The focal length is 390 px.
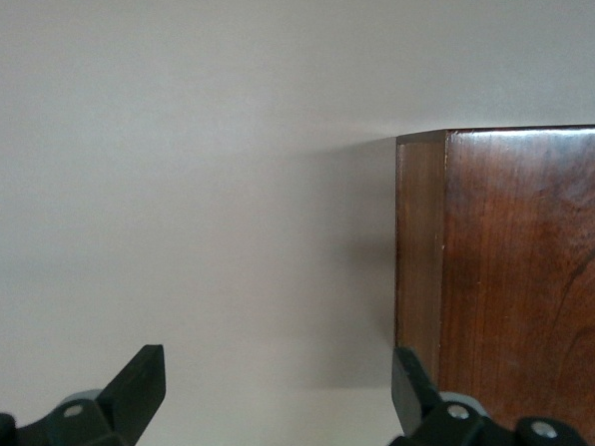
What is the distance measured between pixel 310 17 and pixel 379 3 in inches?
3.85

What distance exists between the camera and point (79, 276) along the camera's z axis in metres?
0.617

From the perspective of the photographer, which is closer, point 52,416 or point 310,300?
point 52,416

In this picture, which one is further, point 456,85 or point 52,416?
point 456,85

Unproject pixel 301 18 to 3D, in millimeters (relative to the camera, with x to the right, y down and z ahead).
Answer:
(6, -288, 539)

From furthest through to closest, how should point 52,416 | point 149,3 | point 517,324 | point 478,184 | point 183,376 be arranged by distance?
point 183,376 → point 149,3 → point 517,324 → point 478,184 → point 52,416

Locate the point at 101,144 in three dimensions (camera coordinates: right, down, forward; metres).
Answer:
(-0.293, -0.118, 0.578)

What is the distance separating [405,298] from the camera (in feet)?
1.777

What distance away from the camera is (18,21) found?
0.550m

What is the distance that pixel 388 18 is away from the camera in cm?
53.6

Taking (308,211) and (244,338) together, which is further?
(244,338)

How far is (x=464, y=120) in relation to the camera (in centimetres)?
55.8

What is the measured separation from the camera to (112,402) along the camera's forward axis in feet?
0.377

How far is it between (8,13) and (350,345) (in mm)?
705

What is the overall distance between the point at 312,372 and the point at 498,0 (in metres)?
0.622

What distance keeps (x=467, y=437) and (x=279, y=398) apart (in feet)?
1.994

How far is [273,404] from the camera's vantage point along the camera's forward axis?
650 millimetres

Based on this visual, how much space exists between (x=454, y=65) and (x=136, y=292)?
59.3 centimetres

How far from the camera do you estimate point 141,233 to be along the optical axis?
0.602m

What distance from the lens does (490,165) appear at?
14.27 inches

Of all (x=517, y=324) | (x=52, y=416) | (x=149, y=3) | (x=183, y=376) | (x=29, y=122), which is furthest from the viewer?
(x=183, y=376)

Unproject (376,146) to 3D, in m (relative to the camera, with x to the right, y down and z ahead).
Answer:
(0.117, -0.113, 0.568)

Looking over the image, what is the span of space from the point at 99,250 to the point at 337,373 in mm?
431
